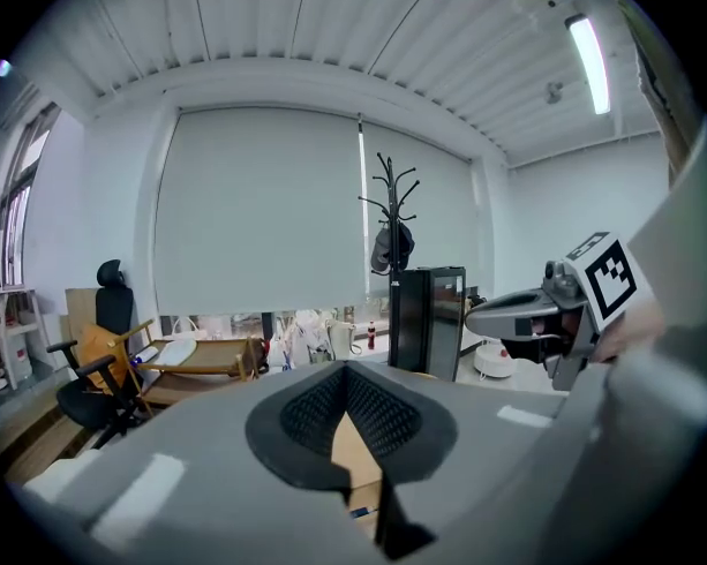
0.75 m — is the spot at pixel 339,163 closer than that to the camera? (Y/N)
N.
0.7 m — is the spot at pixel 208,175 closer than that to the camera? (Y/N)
N.
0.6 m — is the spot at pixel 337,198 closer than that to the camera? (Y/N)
N.
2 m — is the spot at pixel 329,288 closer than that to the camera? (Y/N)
Y.
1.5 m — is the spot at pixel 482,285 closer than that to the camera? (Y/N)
N.
